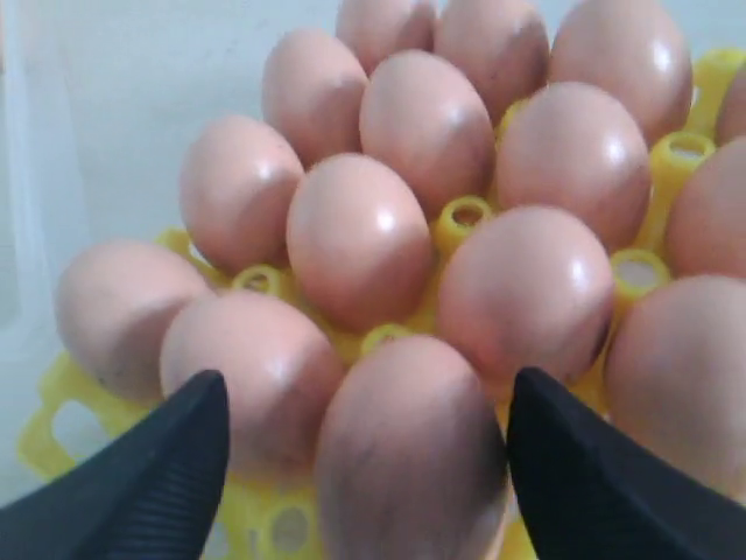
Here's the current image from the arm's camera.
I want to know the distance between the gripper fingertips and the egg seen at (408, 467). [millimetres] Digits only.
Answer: 18
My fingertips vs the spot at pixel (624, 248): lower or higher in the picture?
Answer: lower
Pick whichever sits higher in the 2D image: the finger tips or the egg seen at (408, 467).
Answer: the finger tips
